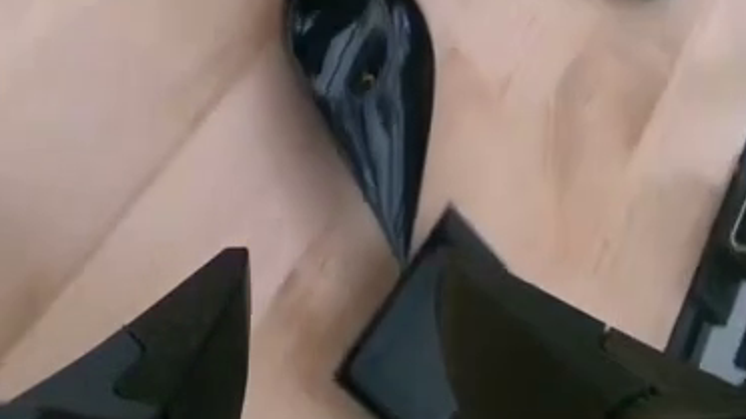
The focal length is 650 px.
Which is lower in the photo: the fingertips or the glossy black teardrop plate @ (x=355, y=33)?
In the photo, the fingertips appear lower than the glossy black teardrop plate @ (x=355, y=33).
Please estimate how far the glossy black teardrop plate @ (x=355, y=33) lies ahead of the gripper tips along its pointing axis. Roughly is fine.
9 centimeters more.
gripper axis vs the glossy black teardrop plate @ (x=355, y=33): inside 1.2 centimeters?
no
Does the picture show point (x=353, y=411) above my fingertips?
No.
